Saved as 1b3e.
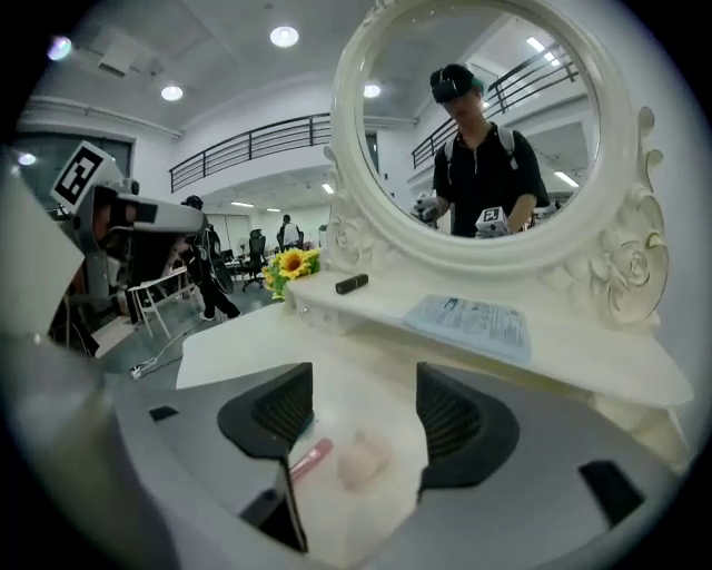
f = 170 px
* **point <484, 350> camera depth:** 14 centimeters
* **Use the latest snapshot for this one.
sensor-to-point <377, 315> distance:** 23 centimeters
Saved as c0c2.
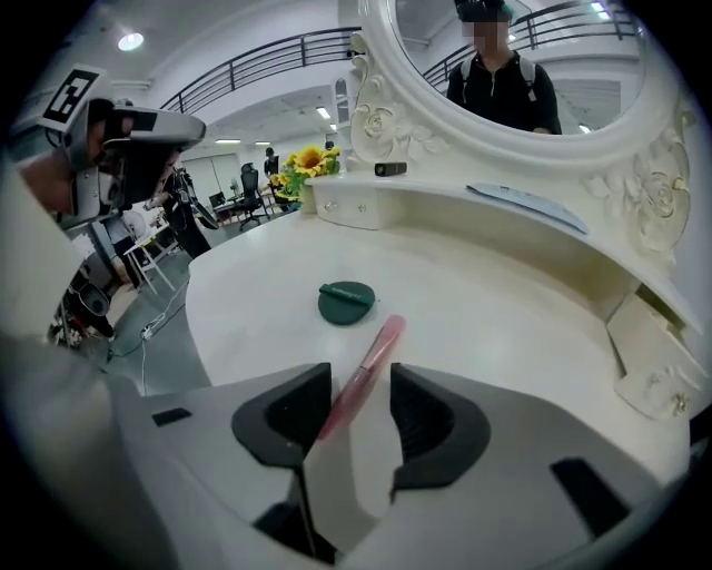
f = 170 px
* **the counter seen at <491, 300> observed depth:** 16 centimeters
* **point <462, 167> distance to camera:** 23 centimeters
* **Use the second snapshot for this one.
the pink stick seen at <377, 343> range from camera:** 13 centimeters
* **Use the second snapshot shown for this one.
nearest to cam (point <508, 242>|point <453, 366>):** point <453, 366>
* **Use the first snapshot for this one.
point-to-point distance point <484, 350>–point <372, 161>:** 39 centimeters
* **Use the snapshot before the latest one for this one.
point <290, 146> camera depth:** 288 centimeters
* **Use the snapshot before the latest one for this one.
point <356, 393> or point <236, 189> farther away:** point <236, 189>
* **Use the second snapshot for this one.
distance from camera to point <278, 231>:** 34 centimeters
